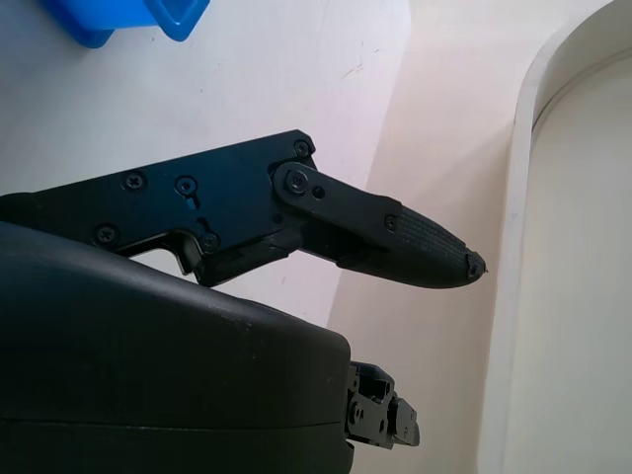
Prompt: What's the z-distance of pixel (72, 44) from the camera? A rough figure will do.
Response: 8 inches.

